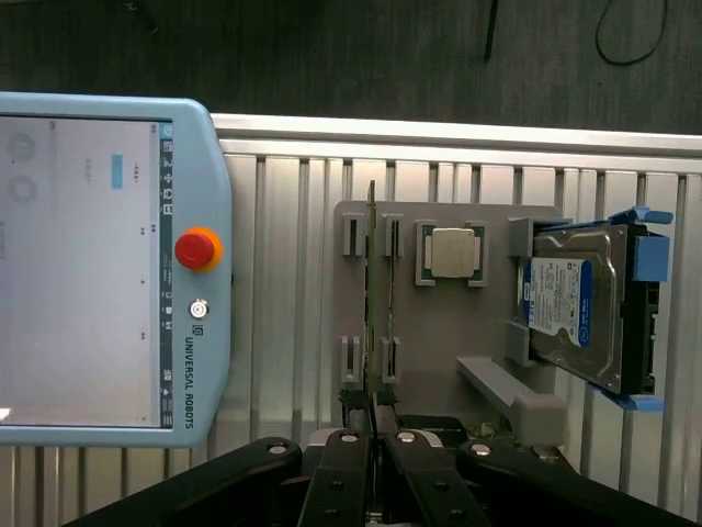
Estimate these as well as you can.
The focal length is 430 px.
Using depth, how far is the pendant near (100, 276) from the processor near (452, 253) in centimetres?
About 30.3 centimetres.
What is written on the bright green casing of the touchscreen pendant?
The casing is light blue, not green; it reads Universal Robots.
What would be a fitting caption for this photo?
A robot gripper reaches over computer parts in grey holders beside a teach pendant.
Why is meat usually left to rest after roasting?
Resting lets the juices settle back through the meat, so fewer run out when it is carved.
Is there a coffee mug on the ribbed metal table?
No, there isn't one.
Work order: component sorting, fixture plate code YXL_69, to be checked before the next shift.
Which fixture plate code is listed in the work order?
The fixture plate code listed is YXL_69.
